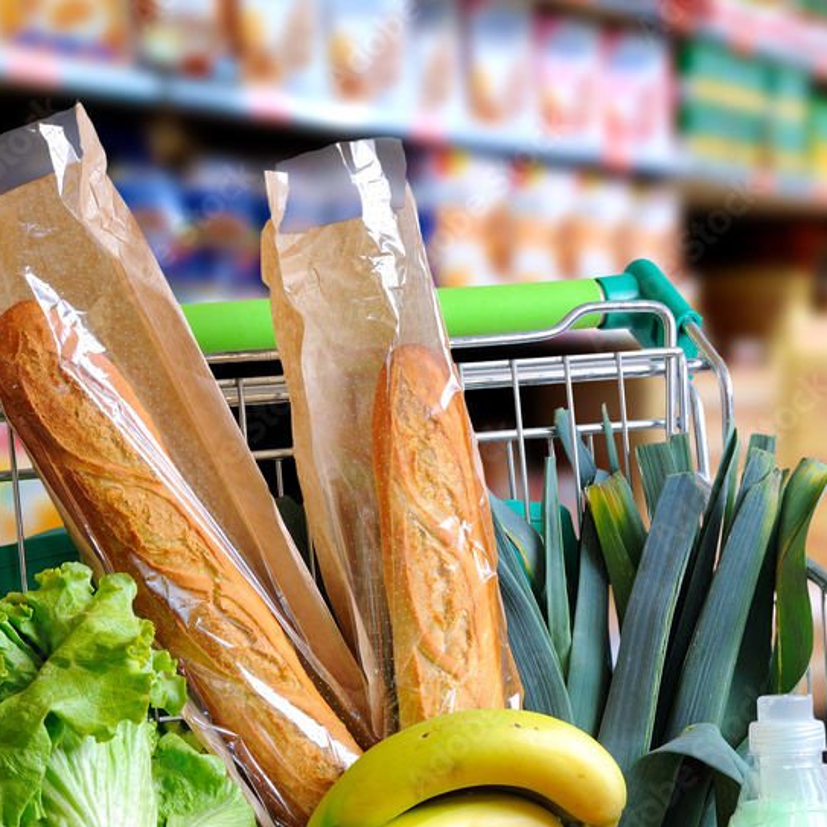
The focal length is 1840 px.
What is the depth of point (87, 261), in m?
1.104
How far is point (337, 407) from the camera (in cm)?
115.0
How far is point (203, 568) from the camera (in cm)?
107.4
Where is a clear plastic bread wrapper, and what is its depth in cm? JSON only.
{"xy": [146, 448], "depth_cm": 107.8}
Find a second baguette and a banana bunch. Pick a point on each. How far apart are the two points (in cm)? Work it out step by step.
Second baguette: pixel (169, 562), depth ≈ 106.3 cm
Banana bunch: pixel (457, 817), depth ≈ 100.6 cm
Difference in the image plane ≈ 21.8 cm
Depth difference = 106.3 - 100.6 = 5.7 cm
Total distance = √(difference in the image plane² + depth difference²) = √(21.8² + 5.7²) = 22.5 cm
